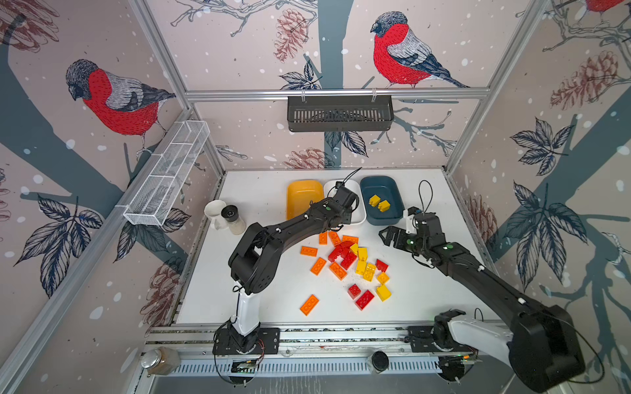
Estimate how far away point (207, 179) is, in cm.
116.9
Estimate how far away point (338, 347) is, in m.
0.74
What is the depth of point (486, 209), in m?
0.99
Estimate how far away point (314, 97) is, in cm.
93.9
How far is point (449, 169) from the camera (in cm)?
125.4
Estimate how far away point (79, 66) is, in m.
0.57
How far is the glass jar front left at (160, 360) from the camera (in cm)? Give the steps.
Edges: (159, 346), (162, 375)
True size ≈ 8.1 cm
Size in the image = sqrt((162 - 159)^2 + (375 - 346)^2) = 29 px
Focal length ≈ 240 px
Distance = focal length * true size / size in the image = 240 * 8.1 / 29 = 67.0 cm
